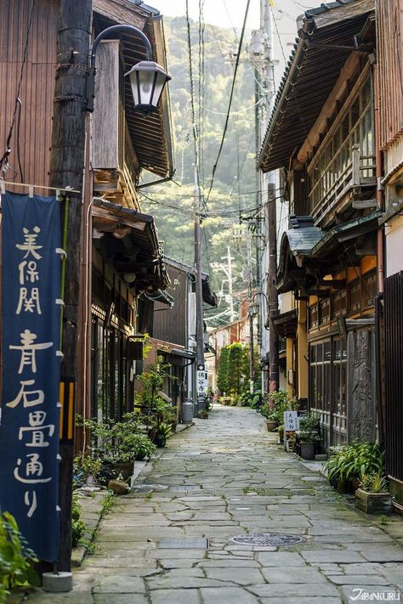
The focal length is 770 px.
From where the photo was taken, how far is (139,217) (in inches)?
556

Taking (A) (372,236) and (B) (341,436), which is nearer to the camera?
(A) (372,236)

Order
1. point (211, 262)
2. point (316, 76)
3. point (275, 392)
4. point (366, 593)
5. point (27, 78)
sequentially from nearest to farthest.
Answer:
point (366, 593) < point (27, 78) < point (316, 76) < point (275, 392) < point (211, 262)

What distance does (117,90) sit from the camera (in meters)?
14.4

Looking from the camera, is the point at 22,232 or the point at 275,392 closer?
the point at 22,232

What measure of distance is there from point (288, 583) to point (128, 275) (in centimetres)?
1399

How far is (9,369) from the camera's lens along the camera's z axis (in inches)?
290

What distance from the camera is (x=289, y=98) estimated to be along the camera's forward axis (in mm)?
17438

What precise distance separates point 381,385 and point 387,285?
1832 millimetres

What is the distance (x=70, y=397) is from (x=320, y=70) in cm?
1101

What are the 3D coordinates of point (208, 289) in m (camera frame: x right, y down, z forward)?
(0.45, -0.79, 47.75)

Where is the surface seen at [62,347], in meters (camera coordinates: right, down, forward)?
(-1.42, 0.47, 7.89)

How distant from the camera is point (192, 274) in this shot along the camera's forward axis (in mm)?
45531

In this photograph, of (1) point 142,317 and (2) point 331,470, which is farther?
(1) point 142,317

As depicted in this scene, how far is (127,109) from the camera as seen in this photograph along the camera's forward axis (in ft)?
61.0

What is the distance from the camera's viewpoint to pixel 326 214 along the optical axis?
1739 centimetres

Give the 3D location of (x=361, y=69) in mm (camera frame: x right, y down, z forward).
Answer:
(3180, -4622, 15336)

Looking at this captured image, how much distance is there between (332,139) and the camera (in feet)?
61.9

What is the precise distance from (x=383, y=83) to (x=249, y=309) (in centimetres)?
4737

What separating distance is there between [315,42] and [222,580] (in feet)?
33.5

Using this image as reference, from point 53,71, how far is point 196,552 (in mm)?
8357

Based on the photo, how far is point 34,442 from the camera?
7391 millimetres

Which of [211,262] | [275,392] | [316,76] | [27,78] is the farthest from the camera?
[211,262]
